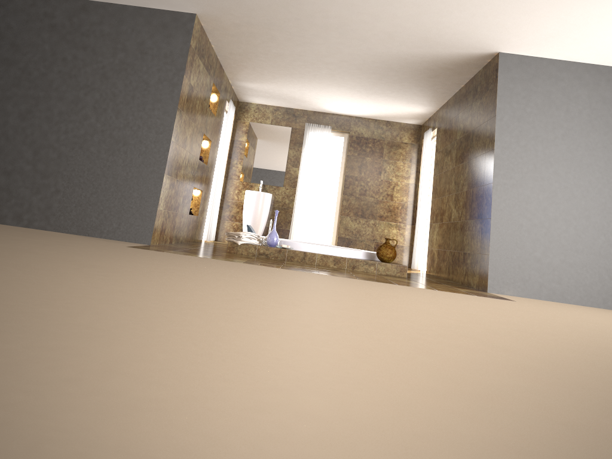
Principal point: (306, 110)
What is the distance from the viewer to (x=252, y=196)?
8.60m

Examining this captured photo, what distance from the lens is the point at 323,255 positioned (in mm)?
5703

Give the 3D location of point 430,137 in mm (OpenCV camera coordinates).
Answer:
(2017, 428, 8359)

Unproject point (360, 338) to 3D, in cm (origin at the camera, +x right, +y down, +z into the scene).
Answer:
(18, 74, 168)

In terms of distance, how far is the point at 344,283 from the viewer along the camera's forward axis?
3.76 metres

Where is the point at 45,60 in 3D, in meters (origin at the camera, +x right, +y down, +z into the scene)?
(-2.82, -0.55, 5.58)

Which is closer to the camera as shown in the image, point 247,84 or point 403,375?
point 403,375

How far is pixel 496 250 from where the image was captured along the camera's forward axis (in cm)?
512

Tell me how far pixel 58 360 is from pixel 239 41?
555 cm

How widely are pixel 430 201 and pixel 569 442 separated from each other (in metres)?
8.04

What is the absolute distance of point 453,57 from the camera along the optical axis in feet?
19.5

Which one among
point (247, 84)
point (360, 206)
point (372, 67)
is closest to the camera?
point (372, 67)

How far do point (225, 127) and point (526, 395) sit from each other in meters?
7.23

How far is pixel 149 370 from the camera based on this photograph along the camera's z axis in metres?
1.02

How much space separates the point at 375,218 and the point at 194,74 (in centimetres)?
450

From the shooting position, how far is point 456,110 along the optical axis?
7042mm

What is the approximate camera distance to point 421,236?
8.01 m

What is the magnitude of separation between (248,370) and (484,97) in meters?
5.31

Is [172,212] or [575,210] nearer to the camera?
[575,210]

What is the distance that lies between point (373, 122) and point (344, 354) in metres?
8.02

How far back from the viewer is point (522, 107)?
5.46m

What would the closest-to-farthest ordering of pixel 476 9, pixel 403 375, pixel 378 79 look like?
pixel 403 375
pixel 476 9
pixel 378 79

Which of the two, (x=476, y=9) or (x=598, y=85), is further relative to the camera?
(x=598, y=85)
